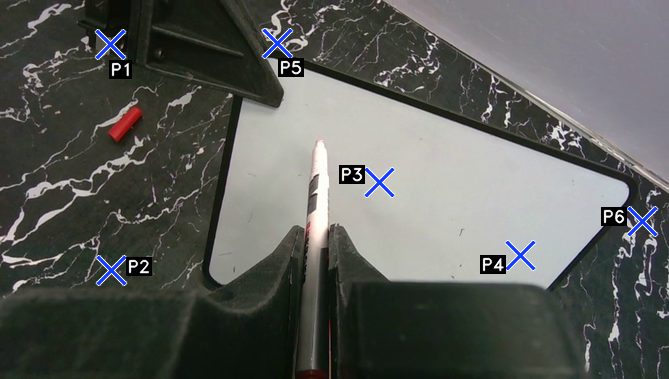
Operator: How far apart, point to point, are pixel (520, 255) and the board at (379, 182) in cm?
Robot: 14.0 centimetres
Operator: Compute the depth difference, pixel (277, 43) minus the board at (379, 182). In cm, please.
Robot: 21.1 centimetres
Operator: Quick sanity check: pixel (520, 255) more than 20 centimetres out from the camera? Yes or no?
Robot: yes
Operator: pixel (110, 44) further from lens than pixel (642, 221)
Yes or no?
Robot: no
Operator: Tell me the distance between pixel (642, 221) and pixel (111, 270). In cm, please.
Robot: 72.1 centimetres
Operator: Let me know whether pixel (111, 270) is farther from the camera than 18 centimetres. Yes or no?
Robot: yes
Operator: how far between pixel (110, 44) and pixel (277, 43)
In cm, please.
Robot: 32.2 centimetres
